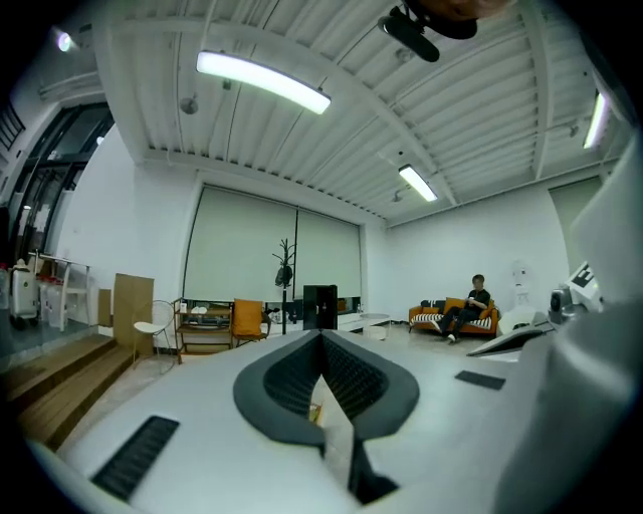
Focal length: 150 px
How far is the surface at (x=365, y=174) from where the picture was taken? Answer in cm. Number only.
235.6
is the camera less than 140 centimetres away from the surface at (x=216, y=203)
Nope
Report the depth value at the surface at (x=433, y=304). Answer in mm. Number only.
2898
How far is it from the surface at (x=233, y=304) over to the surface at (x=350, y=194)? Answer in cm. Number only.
292.4
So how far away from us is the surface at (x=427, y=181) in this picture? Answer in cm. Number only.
227.9
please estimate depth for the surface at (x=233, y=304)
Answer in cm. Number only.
196.3
